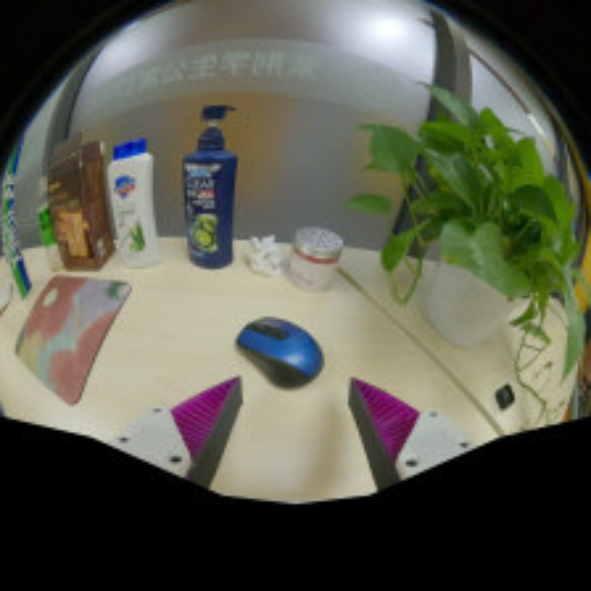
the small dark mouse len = 8 centimeters.
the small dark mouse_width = 5 centimeters.
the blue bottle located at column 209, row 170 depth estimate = 24 centimeters.
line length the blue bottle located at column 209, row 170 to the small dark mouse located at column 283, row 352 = 23 centimeters.
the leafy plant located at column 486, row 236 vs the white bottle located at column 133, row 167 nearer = The leafy plant.
